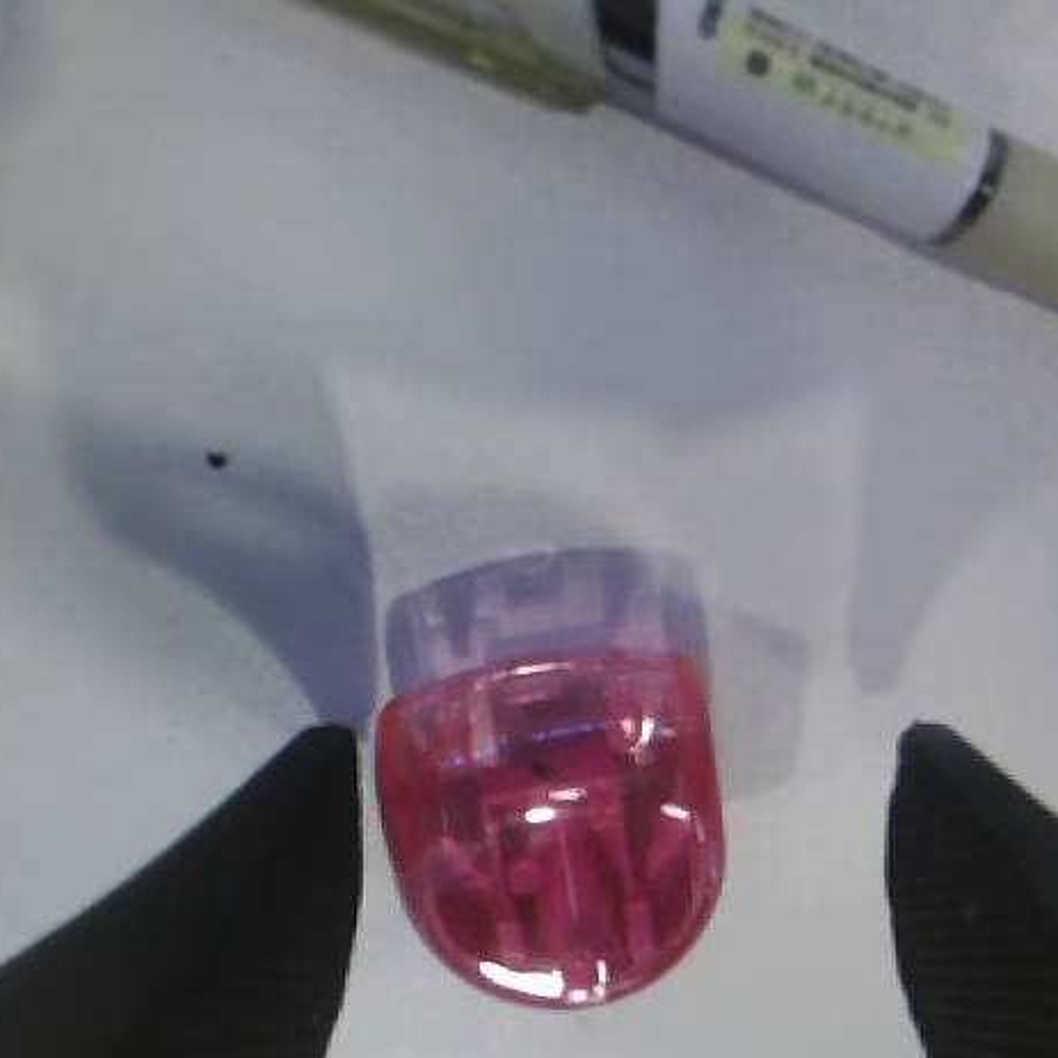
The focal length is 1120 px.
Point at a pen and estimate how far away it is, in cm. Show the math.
Pixel: (725, 74)
Endpoints: (822, 203), (878, 68)
Size in the image = sqrt((878 - 822)^2 + (203 - 68)^2) = 146 px
True size ≈ 1.3 cm
Depth = focal length * true size / size in the image = 1120 * 1.3 / 146 = 10.0 cm
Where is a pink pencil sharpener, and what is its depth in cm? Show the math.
Pixel: (547, 766)
Endpoints: (522, 559), (573, 1007)
Size in the image = sqrt((573 - 522)^2 + (1007 - 559)^2) = 451 px
True size ≈ 5.1 cm
Depth = focal length * true size / size in the image = 1120 * 5.1 / 451 = 12.7 cm
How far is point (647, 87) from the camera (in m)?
0.10
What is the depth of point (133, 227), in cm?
10.8
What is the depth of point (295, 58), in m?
0.10
